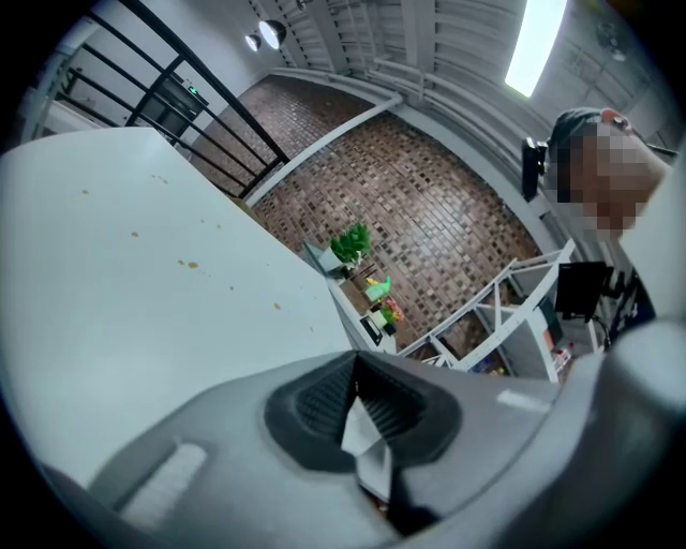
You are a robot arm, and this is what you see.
[request] What distance is there between the surface at x=245, y=160 and the surface at x=256, y=253 (meters)?
[reply] Close to 2.70 m.
[request] Compare the depth of the surface at x=245, y=160 and the surface at x=424, y=202; which is closer to the camera?
[reply] The surface at x=424, y=202 is closer to the camera.
[request] Order the surface at x=492, y=217 and the surface at x=352, y=171 by distance to the camera: which is closest?
[reply] Looks like the surface at x=492, y=217.
[request] What is the depth value of the surface at x=256, y=253 (meters)?
[reply] Close to 0.36 m.
[request] Quick one: depth of the surface at x=222, y=159 (meters)?
[reply] Its depth is about 2.16 m.
